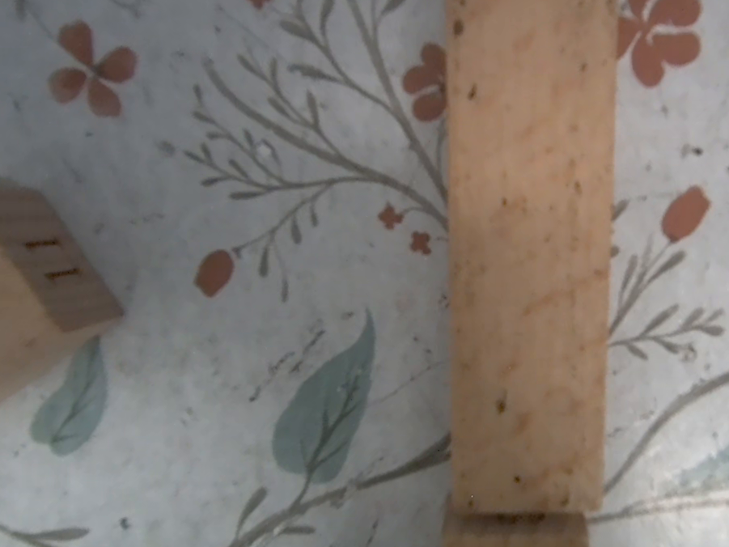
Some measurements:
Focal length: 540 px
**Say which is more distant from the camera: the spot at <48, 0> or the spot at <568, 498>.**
spot at <48, 0>

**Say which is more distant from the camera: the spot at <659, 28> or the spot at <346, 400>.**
spot at <346, 400>

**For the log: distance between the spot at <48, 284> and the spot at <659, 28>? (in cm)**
10.4

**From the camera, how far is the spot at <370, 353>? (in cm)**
9.9

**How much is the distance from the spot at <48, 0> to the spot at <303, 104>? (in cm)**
4.3

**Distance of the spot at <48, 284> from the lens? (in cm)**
10.0

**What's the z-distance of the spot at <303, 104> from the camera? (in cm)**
9.7

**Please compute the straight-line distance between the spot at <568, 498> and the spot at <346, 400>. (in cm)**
4.2

